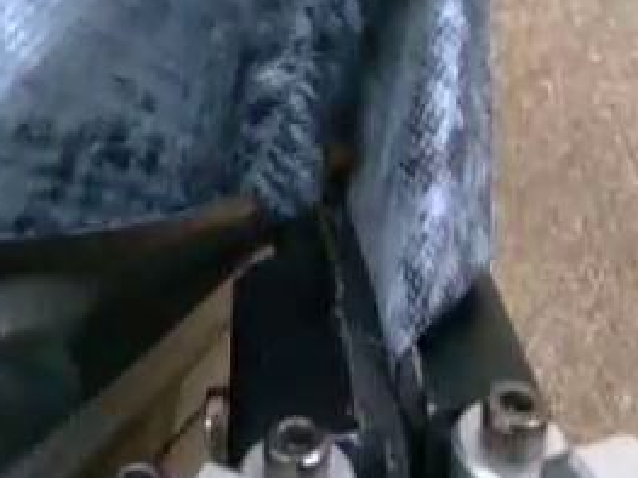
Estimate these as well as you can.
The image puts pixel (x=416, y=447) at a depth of 0.10 meters.
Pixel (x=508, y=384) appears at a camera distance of 0.10 meters.
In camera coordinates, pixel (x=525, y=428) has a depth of 0.09 meters.
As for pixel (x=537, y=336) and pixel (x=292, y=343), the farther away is pixel (x=537, y=336).
